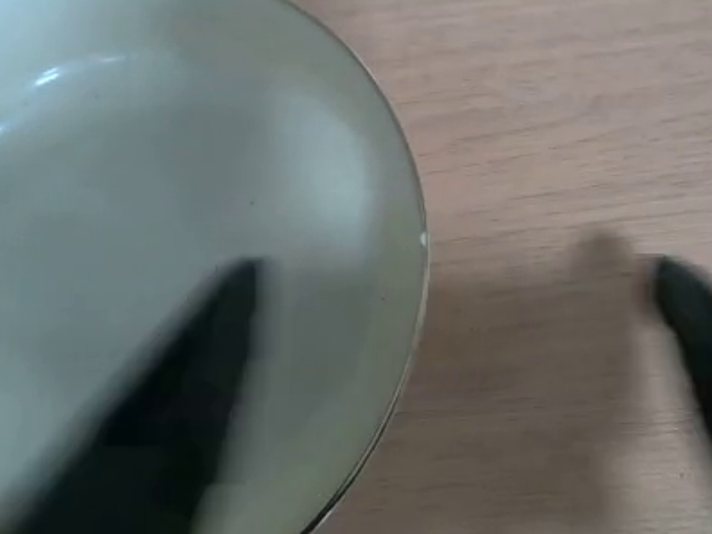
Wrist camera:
<question>the depth at the small bowl at (96, 270)? Write numbers in words.</question>
<answer>sixteen centimetres</answer>
<question>Work out how far point (369, 373) is from the camera's viewpoint. Write numbers in words.</question>
<answer>fourteen centimetres</answer>
<question>Check whether the distance from the camera to point (97, 385) exceeds 7 centimetres.</question>
<answer>yes</answer>
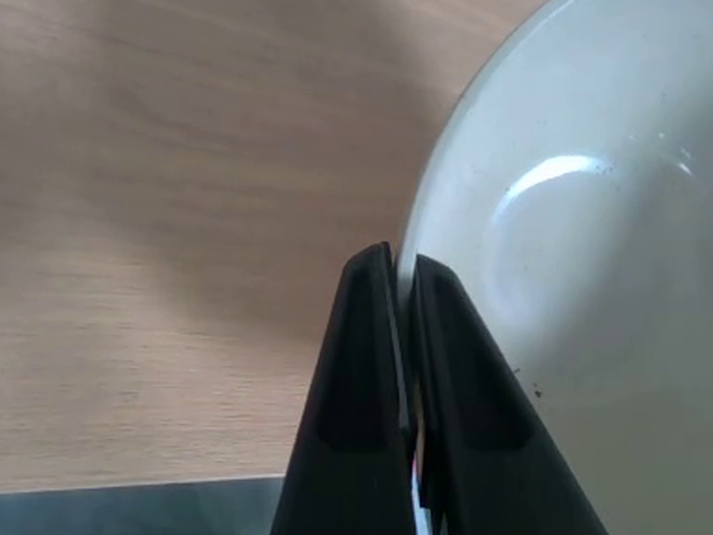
<question>the depth at the large bowl at (691, 275)? Write numbers in words.</question>
<answer>sixteen centimetres</answer>
<question>Work out how far point (318, 145) is from the camera's viewpoint. Write numbers in words.</question>
<answer>eighteen centimetres</answer>
<question>Check whether the distance from the camera to point (650, 10) exceeds 9 centimetres.</question>
<answer>yes</answer>
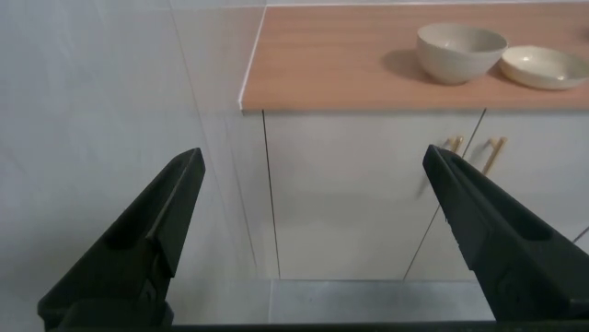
<question>the depth at point (421, 148)? Write numbers in words.</question>
<answer>fifty-six centimetres</answer>
<question>Work out how far point (370, 162) is from the camera's viewpoint. Write numbers in words.</question>
<answer>fifty-nine centimetres</answer>
<question>Check whether the distance from the camera to point (86, 56) exceeds 6 centimetres.</question>
<answer>yes</answer>
